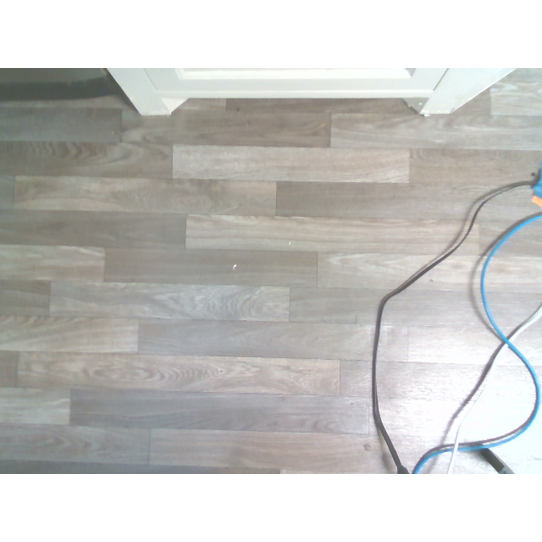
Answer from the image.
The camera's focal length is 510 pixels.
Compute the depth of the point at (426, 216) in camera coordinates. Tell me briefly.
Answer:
In camera coordinates, the point at (426, 216) has a depth of 96.1 centimetres.
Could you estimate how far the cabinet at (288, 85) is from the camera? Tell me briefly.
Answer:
From where the picture was taken, the cabinet at (288, 85) is about 85.8 centimetres away.
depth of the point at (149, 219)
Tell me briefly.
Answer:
Along the camera's viewing axis, the point at (149, 219) is 96.9 centimetres out.
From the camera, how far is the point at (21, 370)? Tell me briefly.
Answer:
Looking through the camera, the point at (21, 370) is about 96.0 centimetres away.
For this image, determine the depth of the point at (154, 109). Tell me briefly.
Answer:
The point at (154, 109) appears at a camera distance of 95.9 centimetres.
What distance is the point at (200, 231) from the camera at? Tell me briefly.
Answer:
The estimated depth of the point at (200, 231) from the camera is 96.7 centimetres.
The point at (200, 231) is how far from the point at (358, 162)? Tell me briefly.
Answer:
A string stretched from the point at (358, 162) to the point at (200, 231) would measure 32.5 centimetres.
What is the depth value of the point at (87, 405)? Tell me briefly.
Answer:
From the viewpoint of this photo, the point at (87, 405) is 95.4 centimetres away.
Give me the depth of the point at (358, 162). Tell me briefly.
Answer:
The point at (358, 162) appears at a camera distance of 96.8 centimetres.
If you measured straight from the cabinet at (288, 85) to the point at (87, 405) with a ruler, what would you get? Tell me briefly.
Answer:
The cabinet at (288, 85) and the point at (87, 405) sit about 67.4 centimetres from each other.
